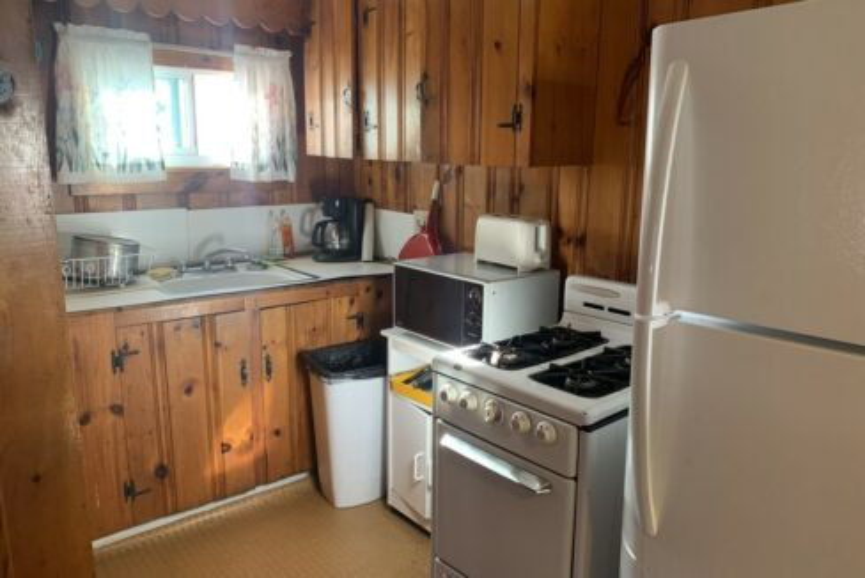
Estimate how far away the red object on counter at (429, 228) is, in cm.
292.2
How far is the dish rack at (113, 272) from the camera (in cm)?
261.5
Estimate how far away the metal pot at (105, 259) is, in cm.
263.7
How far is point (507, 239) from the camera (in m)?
2.383
